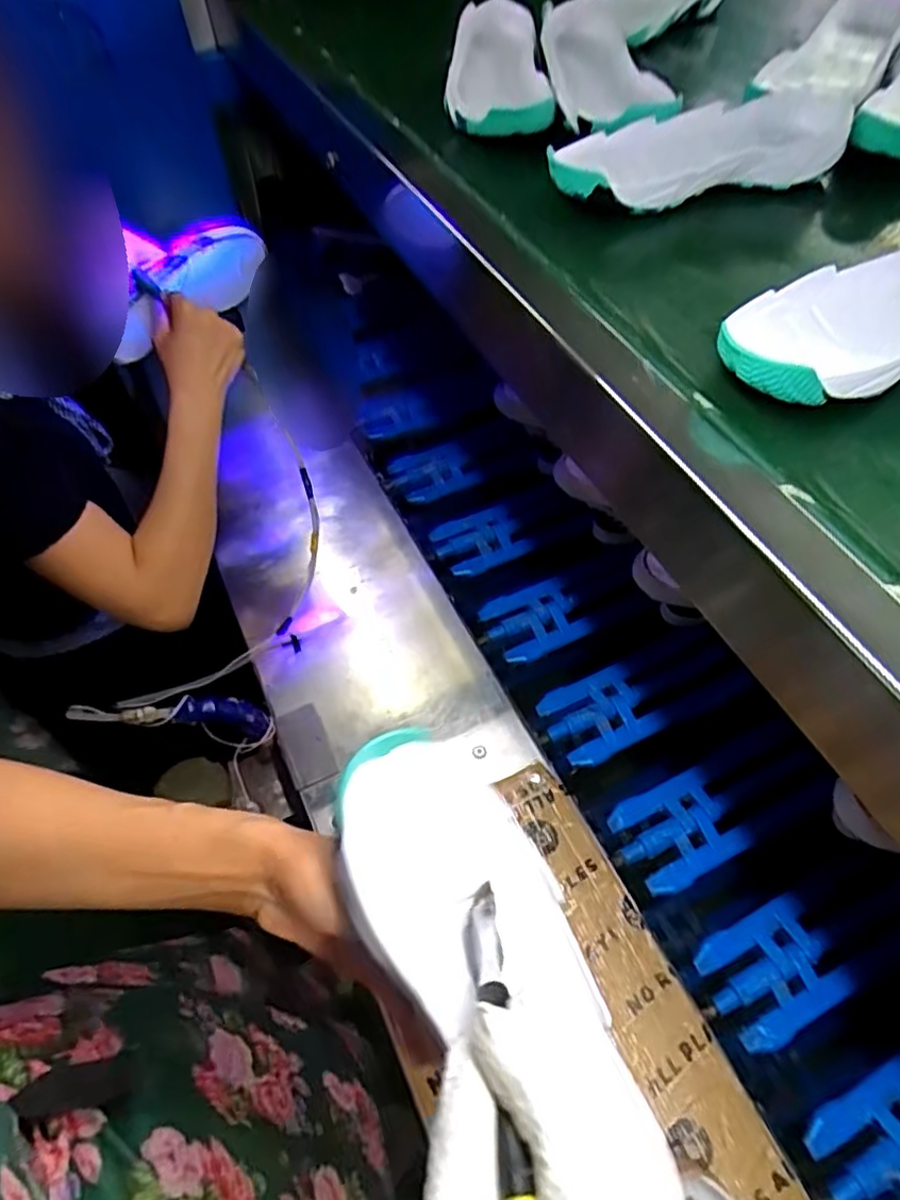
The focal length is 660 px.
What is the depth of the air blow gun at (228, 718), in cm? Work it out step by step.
Endpoints: (175, 705), (274, 732)
Actual size ~ 9.9 cm
Size in pixels = sqrt((274 - 175)**2 + (732 - 705)**2) = 103 px
Depth = focal length * actual size / size in pixels = 660 * 9.9 / 103 = 63.4 cm
